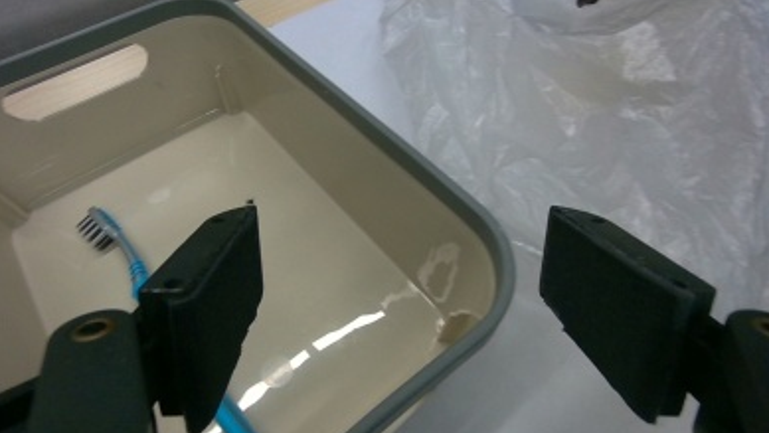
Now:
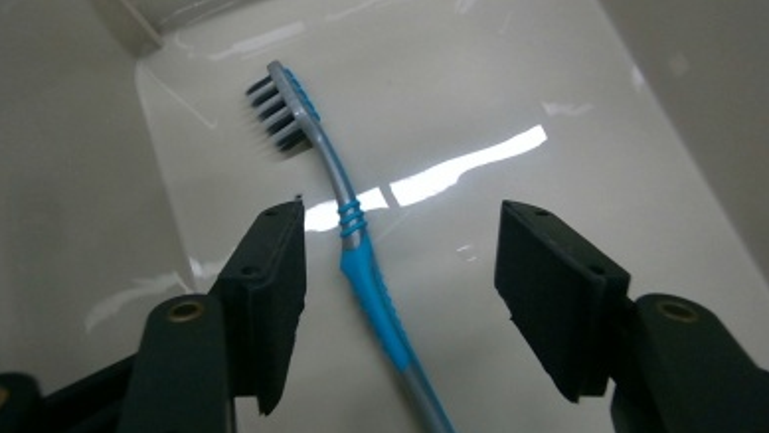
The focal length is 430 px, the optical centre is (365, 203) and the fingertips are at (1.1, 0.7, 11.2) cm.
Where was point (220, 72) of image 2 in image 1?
[62, 222]
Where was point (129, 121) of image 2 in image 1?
[4, 257]
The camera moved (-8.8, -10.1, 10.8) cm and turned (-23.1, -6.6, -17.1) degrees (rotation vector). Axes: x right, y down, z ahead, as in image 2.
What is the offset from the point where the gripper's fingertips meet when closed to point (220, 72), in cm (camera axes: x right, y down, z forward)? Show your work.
In image 1: (62, 222)
Lens distortion: small
Without the rotation = (62, 222) rotated by (23.1, 6.6, 17.1) degrees = (138, -40)
Disparity in y = -40 - 72 = -112 px
Pixels from centre = -40 - 203 = -243 px
Depth = (focal length · move down - pixels from centre · move ahead) / disparity = (430 · (-10.1) - (-243) · 10.8) / (-112) = (-4343 - (-2624.4)) / (-112) = -1718.6 / (-112) = 15.3 cm
Right of the camera = (x - centre x) · depth / focal length = (220 - 365) · 15.3 / 430 = -5.2 cm
Down from the camera = (y - centre y) · depth / focal length = (72 - 203) · 15.3 / 430 = -4.7 cm
From the fingertips = (right, down, depth) - fingertips = (-5.2, -4.7, 15.3) - (1.1, 0.7, 11.2) = (-6.3, -5.4, 4.1) cm
If I closed now, would that point be between the fingertips? no
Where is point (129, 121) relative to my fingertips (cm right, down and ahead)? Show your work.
In image 1: (4, 257)
Lens distortion: small
Without the rotation = (4, 257) rotated by (23.1, 6.6, 17.1) degrees = (83, -18)
Disparity in y = -18 - 121 = -139 px
Pixels from centre = -18 - 203 = -221 px
Depth = (focal length · move down - pixels from centre · move ahead) / disparity = (430 · (-10.1) - (-221) · 10.8) / (-139) = (-4343 - (-2386.8)) / (-139) = -1956.2 / (-139) = 14.1 cm
Right of the camera = (x - centre x) · depth / focal length = (129 - 365) · 14.1 / 430 = -7.7 cm
Down from the camera = (y - centre y) · depth / focal length = (121 - 203) · 14.1 / 430 = -2.7 cm
From the fingertips = (right, down, depth) - fingertips = (-7.7, -2.7, 14.1) - (1.1, 0.7, 11.2) = (-8.8, -3.4, 2.9) cm
If I closed now, would that point be between the fingertips? no
